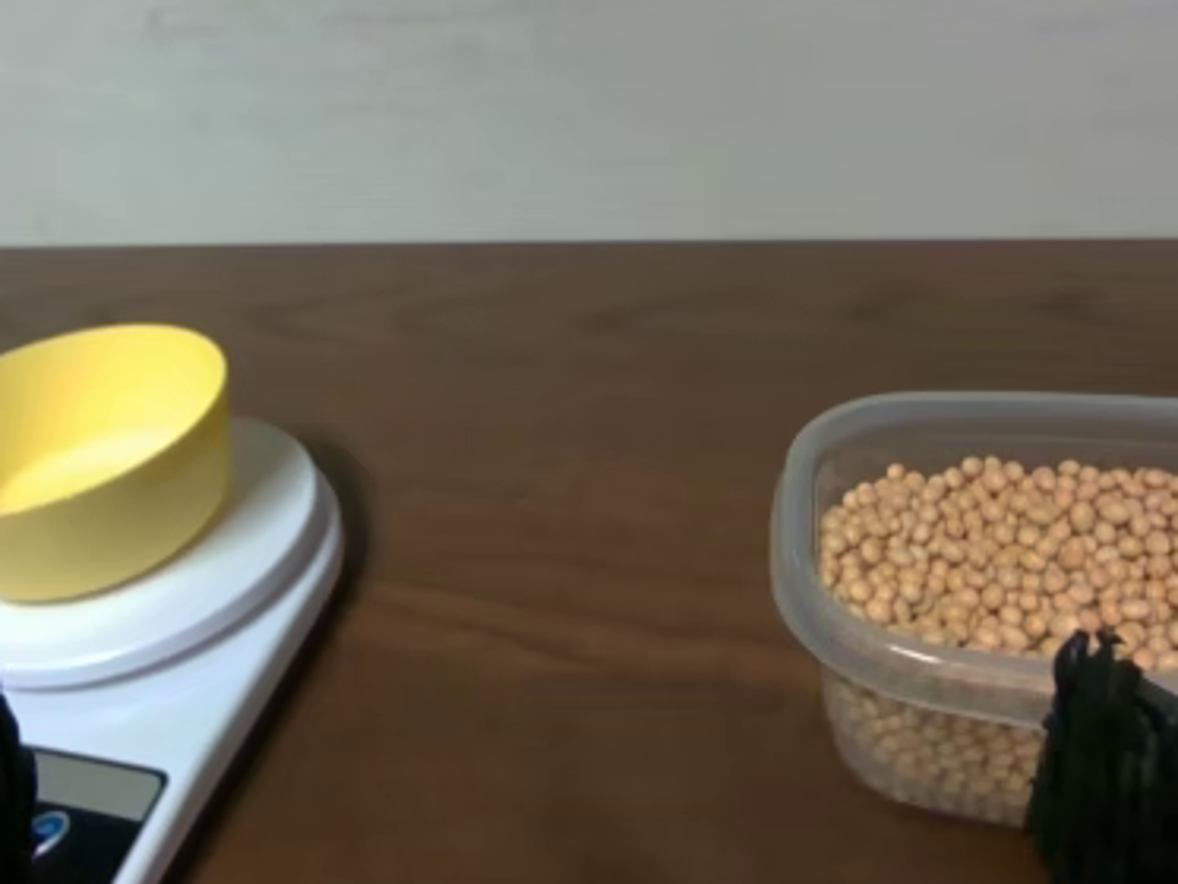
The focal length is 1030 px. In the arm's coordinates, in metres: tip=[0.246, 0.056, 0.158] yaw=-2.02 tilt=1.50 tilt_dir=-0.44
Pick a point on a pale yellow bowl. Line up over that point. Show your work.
Pale yellow bowl: at (55, 459)
Spot straight below the gripper: below the image
Error right in the image ~ -0.189 m
Error up in the image ~ 0.260 m
Image right, in the arm's axes = (cos(yaw), sin(yaw)) = (cos(-2.02), sin(-2.02)) = (-0.434, -0.901)
Image up, in the arm's axes = (-sin(yaw), cos(yaw)) = (0.901, -0.434)
Move = error right * image right + error up * image up = -0.189 * (-0.434, -0.901) + 0.260 * (0.901, -0.434) = (0.316, 0.057) m
New position = tip + move = (0.246, 0.056) + (0.316, 0.057) = (0.562, 0.113) m
Distance to move = sqrt(0.316**2 + 0.057**2) = 0.321 m
Already lined up (within 0.02 m)? 0.321 >= 0.02, so no
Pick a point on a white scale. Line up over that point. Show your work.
White scale: at (194, 636)
Spot straight below the gripper: below the image
Error right in the image ~ -0.116 m
Error up in the image ~ 0.173 m
Image right, in the arm's axes = (cos(yaw), sin(yaw)) = (cos(-2.02), sin(-2.02)) = (-0.434, -0.901)
Image up, in the arm's axes = (-sin(yaw), cos(yaw)) = (0.901, -0.434)
Move = error right * image right + error up * image up = -0.116 * (-0.434, -0.901) + 0.173 * (0.901, -0.434) = (0.206, 0.029) m
New position = tip + move = (0.246, 0.056) + (0.206, 0.029) = (0.452, 0.085) m
Distance to move = sqrt(0.206**2 + 0.029**2) = 0.208 m
Already lined up (within 0.02 m)? 0.208 >= 0.02, so no
